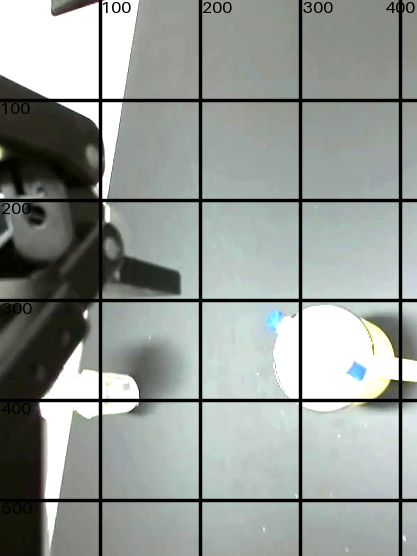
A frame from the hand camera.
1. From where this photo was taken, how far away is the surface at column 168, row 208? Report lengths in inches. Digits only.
28.0
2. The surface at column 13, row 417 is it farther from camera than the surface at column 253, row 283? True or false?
false
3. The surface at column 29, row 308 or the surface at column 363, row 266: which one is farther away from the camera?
surface at column 363, row 266
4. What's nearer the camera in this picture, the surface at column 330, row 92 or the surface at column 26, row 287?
surface at column 26, row 287
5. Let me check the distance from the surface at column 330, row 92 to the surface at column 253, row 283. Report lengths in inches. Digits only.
8.9
